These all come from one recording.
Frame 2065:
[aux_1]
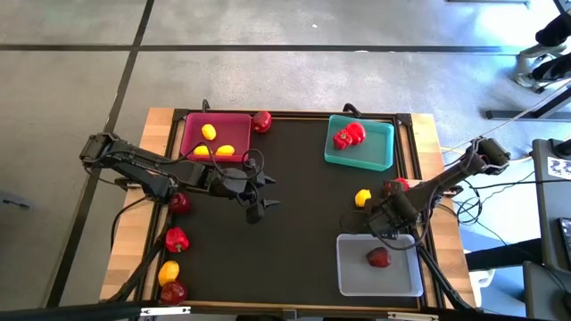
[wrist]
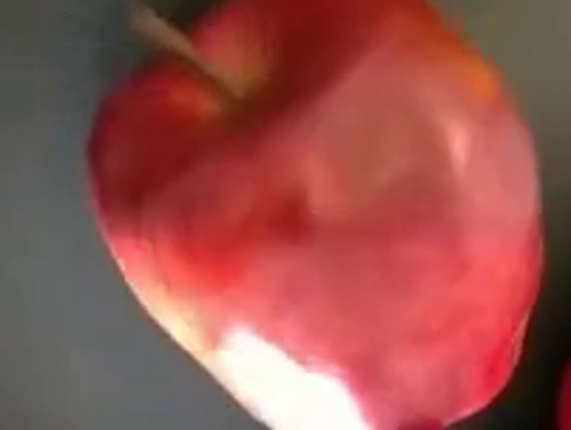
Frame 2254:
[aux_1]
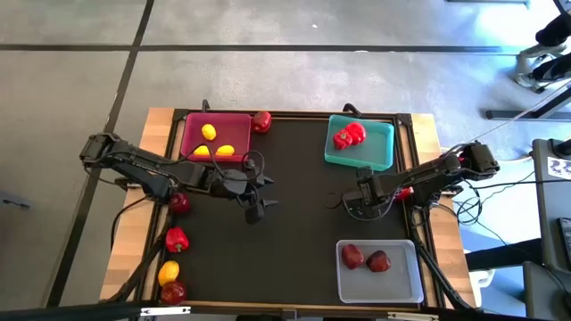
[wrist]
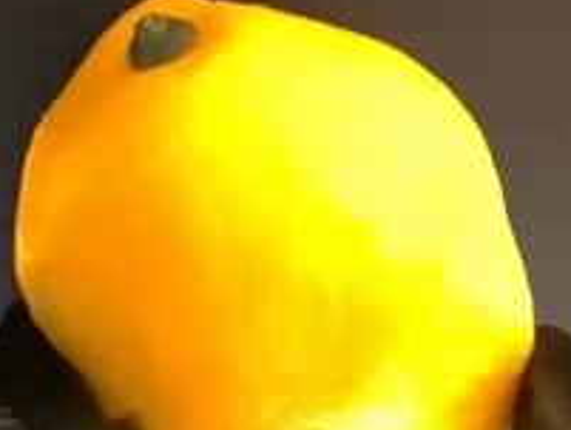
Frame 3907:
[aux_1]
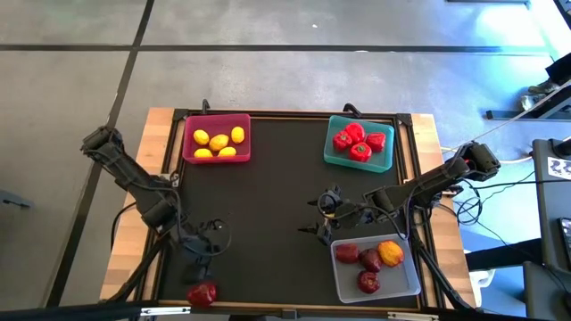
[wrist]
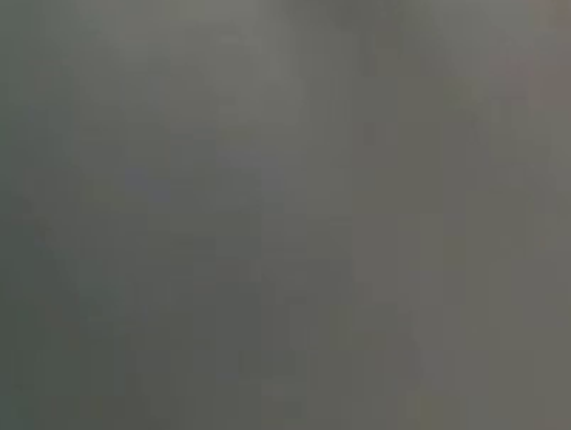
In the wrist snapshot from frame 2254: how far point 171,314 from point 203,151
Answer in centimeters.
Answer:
1.5 centimeters
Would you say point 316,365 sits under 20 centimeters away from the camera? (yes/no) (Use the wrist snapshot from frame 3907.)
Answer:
No
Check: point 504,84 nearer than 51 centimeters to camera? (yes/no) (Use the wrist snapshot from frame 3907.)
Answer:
Yes
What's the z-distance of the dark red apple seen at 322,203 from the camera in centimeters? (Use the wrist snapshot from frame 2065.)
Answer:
12.3 centimeters
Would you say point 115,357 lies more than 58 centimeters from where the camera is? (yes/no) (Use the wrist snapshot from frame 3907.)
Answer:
No
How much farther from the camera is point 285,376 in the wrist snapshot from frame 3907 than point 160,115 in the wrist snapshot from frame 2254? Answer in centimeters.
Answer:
20.8 centimeters
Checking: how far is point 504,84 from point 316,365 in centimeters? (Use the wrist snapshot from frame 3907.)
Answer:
13.0 centimeters
